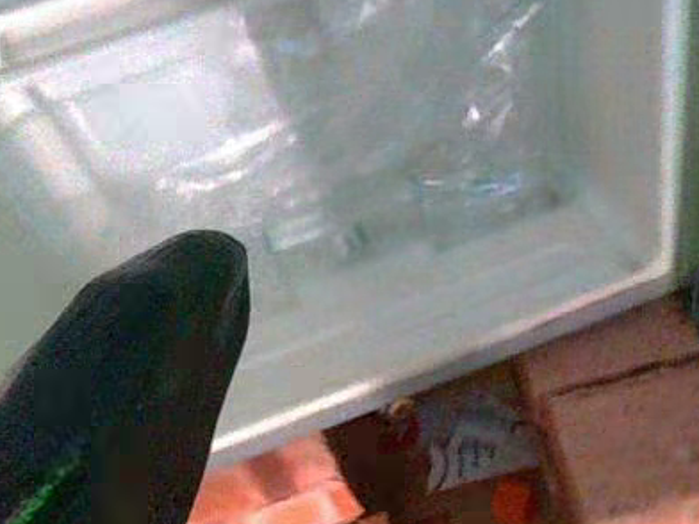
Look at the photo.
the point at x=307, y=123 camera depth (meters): 0.447
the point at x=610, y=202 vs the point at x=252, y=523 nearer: point at x=610, y=202
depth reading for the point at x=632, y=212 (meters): 0.459
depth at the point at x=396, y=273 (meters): 0.516
